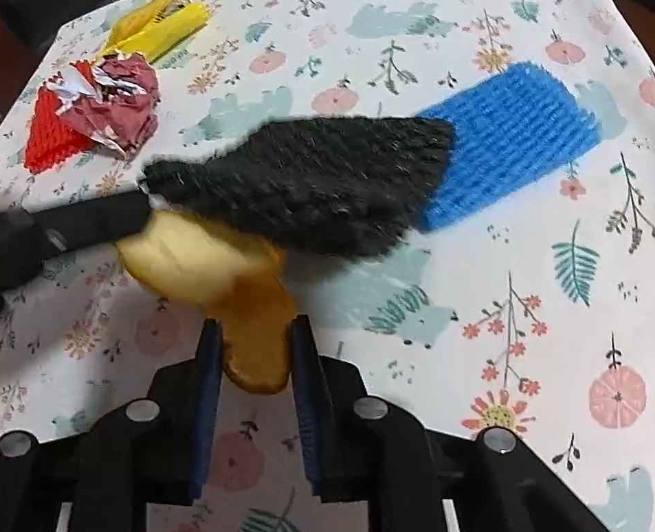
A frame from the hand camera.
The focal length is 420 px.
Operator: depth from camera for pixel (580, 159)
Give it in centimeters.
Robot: Approximately 15.0 cm
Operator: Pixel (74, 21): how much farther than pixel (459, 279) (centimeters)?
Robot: Approximately 20.2 cm
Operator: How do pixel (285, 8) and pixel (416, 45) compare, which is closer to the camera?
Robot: Pixel (416, 45)
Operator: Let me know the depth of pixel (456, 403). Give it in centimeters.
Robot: Approximately 12.4 cm
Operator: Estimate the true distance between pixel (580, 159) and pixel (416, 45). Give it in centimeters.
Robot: Approximately 11.0 cm
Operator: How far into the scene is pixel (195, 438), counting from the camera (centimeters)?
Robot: Approximately 7.6 cm
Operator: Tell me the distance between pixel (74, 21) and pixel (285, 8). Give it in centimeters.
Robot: Approximately 27.9 cm
